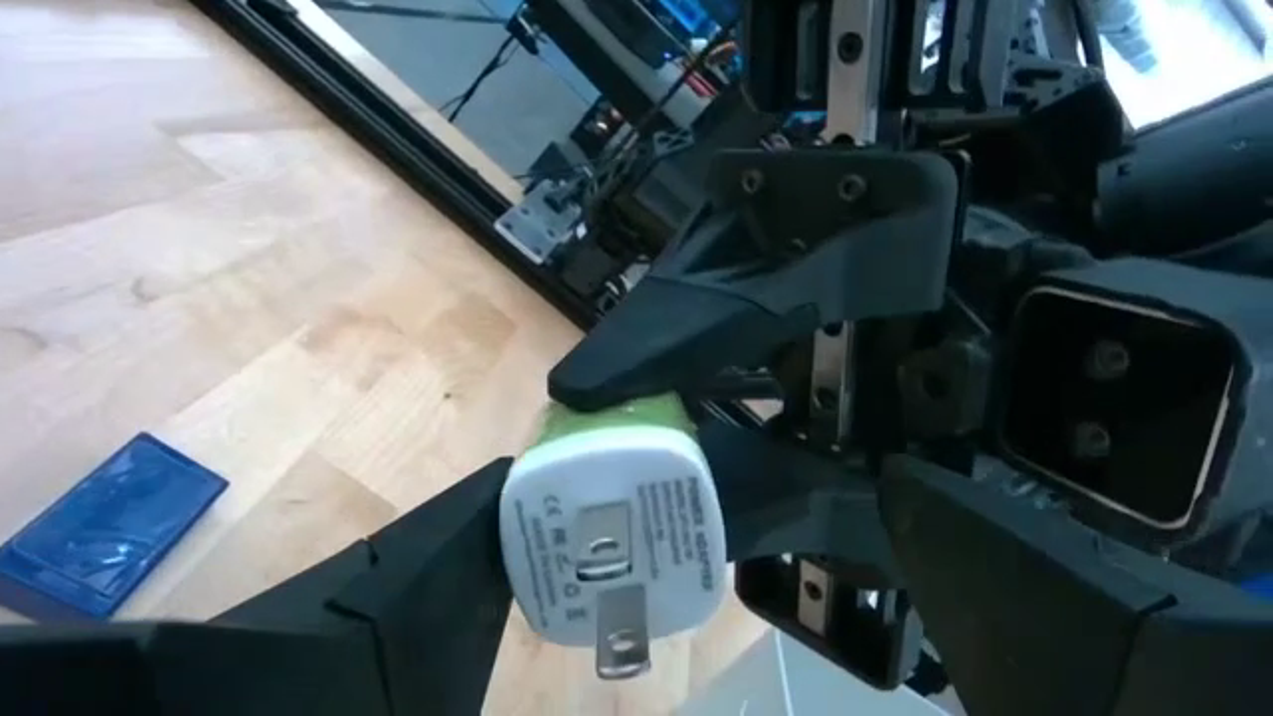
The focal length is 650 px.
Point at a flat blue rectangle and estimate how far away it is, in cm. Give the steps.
Position in the image: (110, 520)
Edge pixels: (64, 493), (146, 574)
Size in the image = √((146 − 64)² + (574 − 493)²) = 115 px
Real size ≈ 3.6 cm
Depth = focal length × real size ÷ size in the image = 650 × 3.6 ÷ 115 = 20.3 cm
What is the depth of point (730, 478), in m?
0.15
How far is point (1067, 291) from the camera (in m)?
0.13
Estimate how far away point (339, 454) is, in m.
0.30
